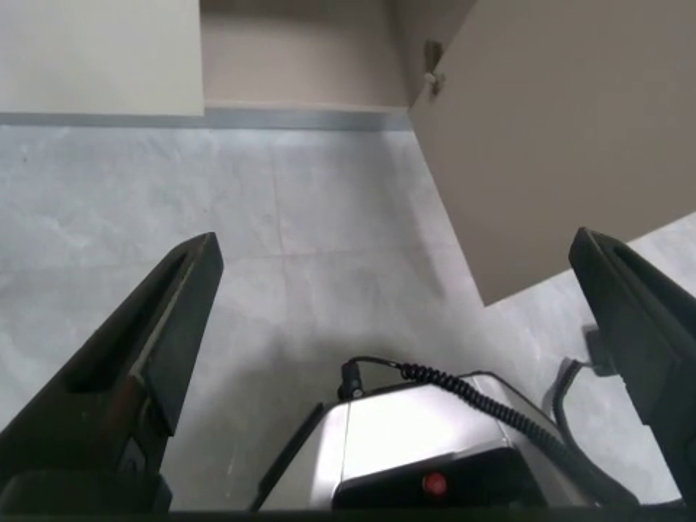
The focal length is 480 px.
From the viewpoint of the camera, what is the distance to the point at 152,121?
0.877m

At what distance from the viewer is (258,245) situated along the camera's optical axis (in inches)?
34.57

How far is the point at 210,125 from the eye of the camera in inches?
36.04

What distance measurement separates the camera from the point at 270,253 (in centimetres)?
88.0

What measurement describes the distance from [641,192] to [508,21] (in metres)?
0.299

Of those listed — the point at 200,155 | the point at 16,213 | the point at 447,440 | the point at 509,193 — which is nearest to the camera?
the point at 447,440

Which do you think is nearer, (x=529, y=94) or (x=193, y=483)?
(x=529, y=94)

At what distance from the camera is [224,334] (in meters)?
0.812

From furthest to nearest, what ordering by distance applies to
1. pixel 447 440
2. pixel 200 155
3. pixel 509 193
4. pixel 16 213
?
pixel 200 155, pixel 16 213, pixel 509 193, pixel 447 440

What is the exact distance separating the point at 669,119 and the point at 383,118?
0.538 metres

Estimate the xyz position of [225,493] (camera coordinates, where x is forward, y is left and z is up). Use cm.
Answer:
(73.6, 19.4, -36.6)

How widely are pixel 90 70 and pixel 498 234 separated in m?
0.640

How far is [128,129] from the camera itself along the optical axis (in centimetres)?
87.8

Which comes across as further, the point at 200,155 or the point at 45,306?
the point at 200,155

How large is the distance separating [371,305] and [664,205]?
0.530 m

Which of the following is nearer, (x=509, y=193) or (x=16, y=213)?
(x=509, y=193)

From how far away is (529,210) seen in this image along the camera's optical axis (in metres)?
0.656

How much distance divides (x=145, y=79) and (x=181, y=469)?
595mm

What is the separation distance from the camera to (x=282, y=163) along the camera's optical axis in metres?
0.941

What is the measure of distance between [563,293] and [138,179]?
892 millimetres

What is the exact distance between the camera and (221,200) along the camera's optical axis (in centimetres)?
88.5

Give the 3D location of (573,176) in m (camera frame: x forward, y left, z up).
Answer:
(0.573, -0.278, 0.105)

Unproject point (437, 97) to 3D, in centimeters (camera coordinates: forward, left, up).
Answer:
(82.2, -15.5, 28.5)
